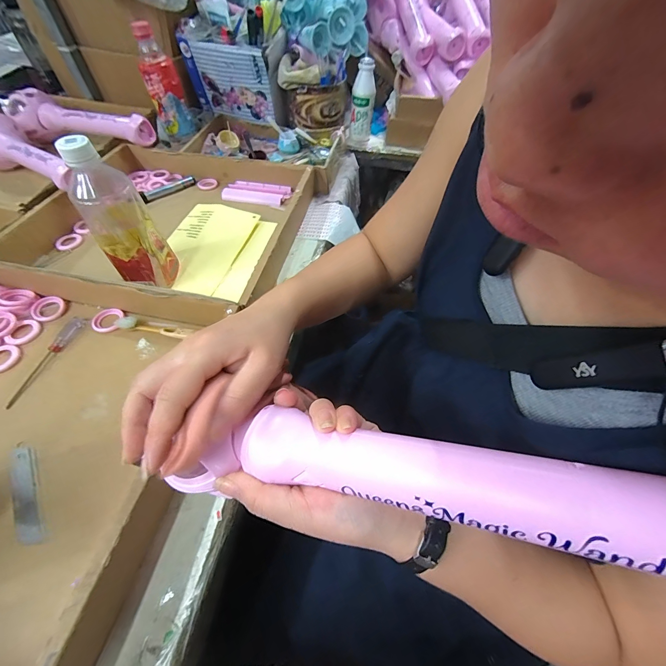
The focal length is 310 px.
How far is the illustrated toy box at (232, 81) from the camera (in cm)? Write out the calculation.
Edges: (185, 40), (279, 123)
Actual span ≈ 25.9 cm
Span in the image = √((279 - 185)² + (123 - 40)²) = 125 px
Depth = focal length × actual span / span in the image = 310 × 25.9 / 125 = 64.2 cm
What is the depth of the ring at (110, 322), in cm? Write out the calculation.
Edges: (90, 324), (125, 316)
Actual span ≈ 4.7 cm
Span in the image = √((125 - 90)² + (324 - 316)²) = 36 px
Depth = focal length × actual span / span in the image = 310 × 4.7 / 36 = 40.5 cm
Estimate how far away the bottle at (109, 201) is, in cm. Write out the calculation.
Edges: (68, 135), (159, 287)
Actual span ≈ 21.8 cm
Span in the image = √((159 - 68)² + (287 - 135)²) = 177 px
Depth = focal length × actual span / span in the image = 310 × 21.8 / 177 = 38.2 cm
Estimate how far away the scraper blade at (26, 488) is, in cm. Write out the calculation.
Edges: (19, 445), (31, 544)
Actual span ≈ 9.2 cm
Span in the image = √((31 - 19)² + (544 - 445)²) = 100 px
Depth = focal length × actual span / span in the image = 310 × 9.2 / 100 = 28.5 cm
